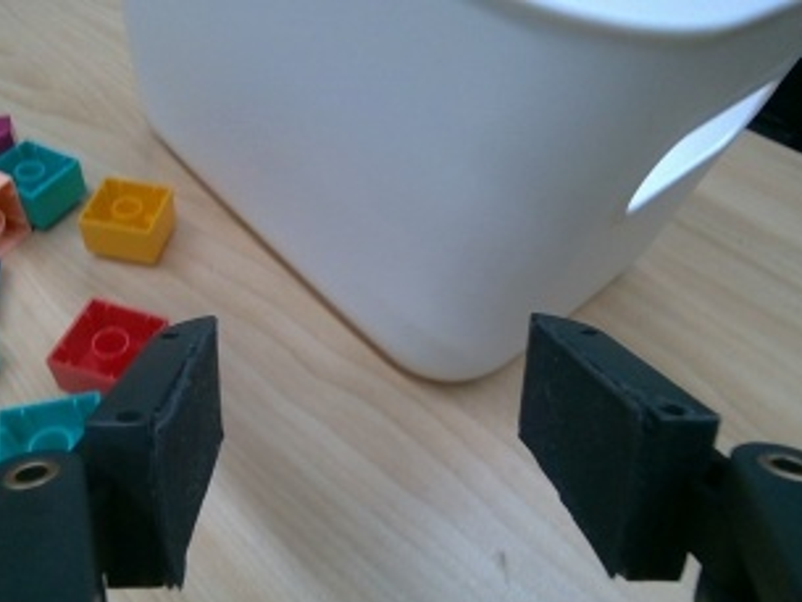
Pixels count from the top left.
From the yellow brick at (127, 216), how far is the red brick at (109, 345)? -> about 7 centimetres
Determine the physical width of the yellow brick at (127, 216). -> about 4 centimetres
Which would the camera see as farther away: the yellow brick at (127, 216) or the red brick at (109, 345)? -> the yellow brick
